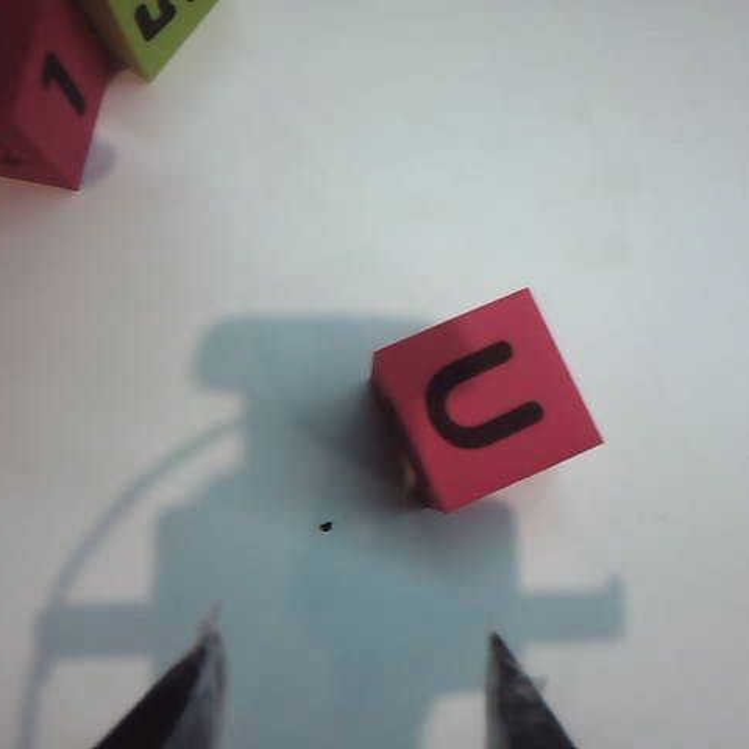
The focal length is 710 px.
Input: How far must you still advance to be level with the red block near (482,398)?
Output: 10.6 centimeters along the approach axis.
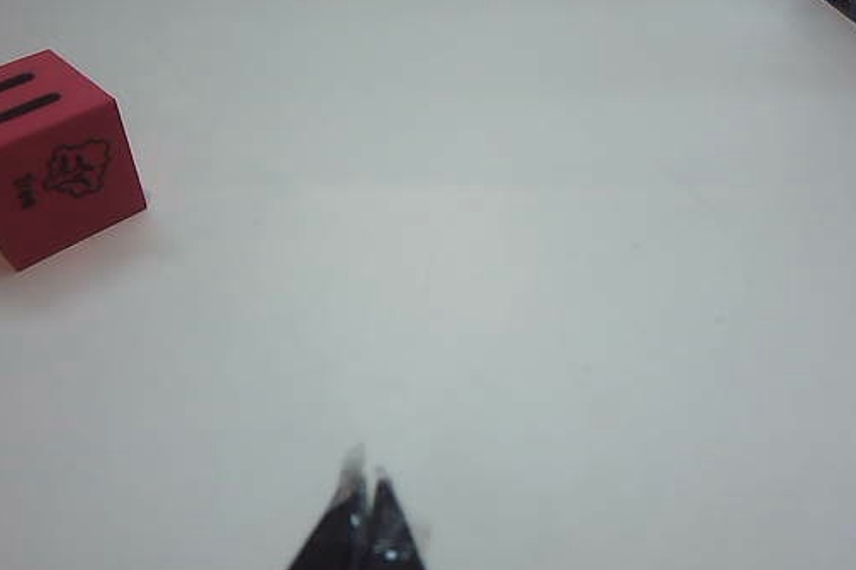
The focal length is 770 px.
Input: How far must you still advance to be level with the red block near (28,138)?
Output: 15.9 centimeters along the approach axis.
